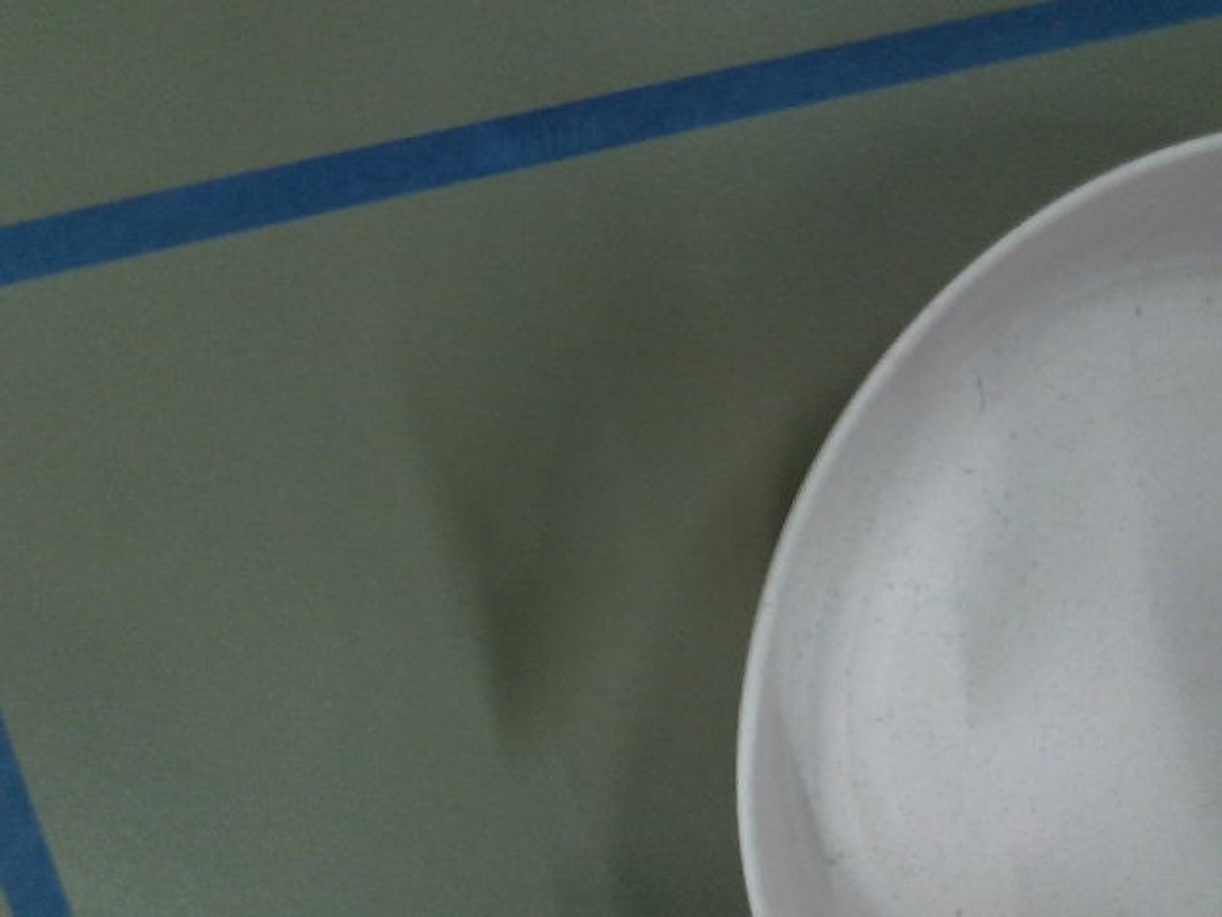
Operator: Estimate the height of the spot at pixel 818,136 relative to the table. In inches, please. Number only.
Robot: 0.0
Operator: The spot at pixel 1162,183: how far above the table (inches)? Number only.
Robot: 1.0
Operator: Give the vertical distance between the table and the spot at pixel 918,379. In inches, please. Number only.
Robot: 0.7
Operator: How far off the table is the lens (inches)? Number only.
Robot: 6.8
